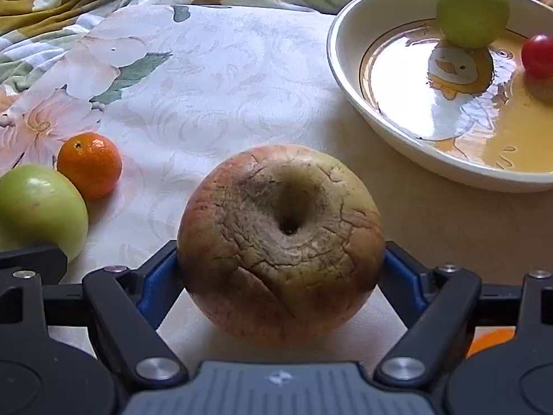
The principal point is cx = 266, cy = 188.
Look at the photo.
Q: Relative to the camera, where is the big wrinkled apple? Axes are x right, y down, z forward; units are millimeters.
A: (1, 25, 106)
